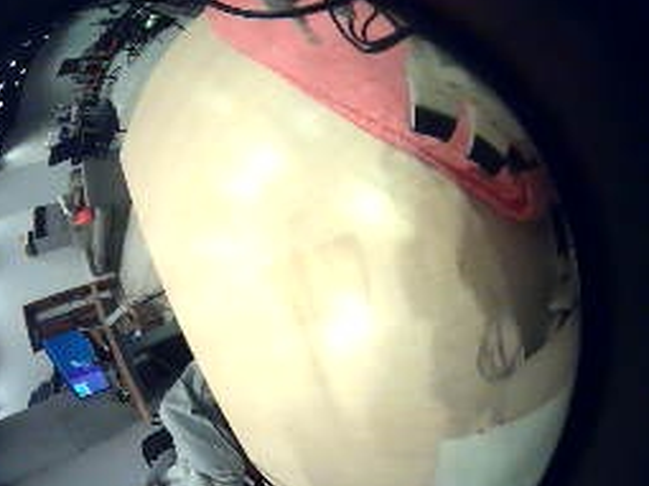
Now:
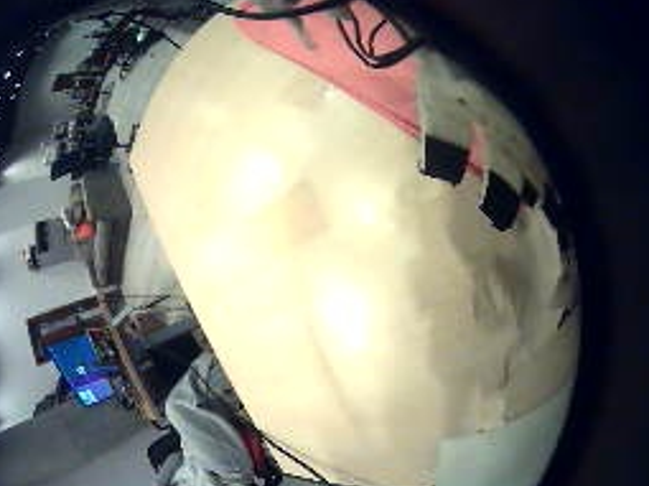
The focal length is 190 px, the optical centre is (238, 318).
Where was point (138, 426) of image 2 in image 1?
[132, 419]
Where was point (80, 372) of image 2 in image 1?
[74, 365]
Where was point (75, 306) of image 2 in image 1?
[72, 293]
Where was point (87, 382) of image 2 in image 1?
[82, 375]
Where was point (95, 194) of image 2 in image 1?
[95, 180]
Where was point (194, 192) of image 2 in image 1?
[187, 208]
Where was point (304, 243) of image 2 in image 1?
[330, 317]
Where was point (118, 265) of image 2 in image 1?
[117, 252]
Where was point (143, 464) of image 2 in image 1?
[137, 457]
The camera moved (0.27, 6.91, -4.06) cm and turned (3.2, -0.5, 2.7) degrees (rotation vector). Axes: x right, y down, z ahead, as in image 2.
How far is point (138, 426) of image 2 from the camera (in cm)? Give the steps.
Match in image 1: (132, 419)
Lens distortion: too large to triangulate
Depth ≈ 182.0 cm
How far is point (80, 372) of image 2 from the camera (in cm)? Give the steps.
Match in image 1: (74, 365)
Lens distortion: too large to triangulate
Depth ≈ 124.0 cm
